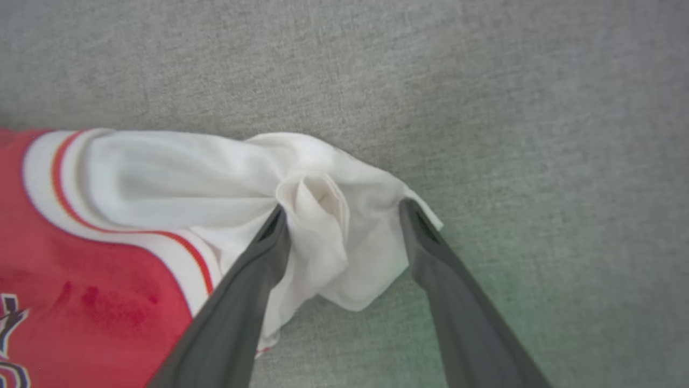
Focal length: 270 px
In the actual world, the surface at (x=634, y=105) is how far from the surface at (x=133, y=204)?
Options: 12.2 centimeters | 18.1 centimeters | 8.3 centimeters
18.1 centimeters

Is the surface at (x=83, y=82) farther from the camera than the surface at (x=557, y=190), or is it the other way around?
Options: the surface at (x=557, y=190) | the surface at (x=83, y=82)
the surface at (x=83, y=82)

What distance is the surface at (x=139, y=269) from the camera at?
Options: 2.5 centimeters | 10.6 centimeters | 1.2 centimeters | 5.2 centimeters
10.6 centimeters

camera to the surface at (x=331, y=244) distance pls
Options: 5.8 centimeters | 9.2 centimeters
9.2 centimeters

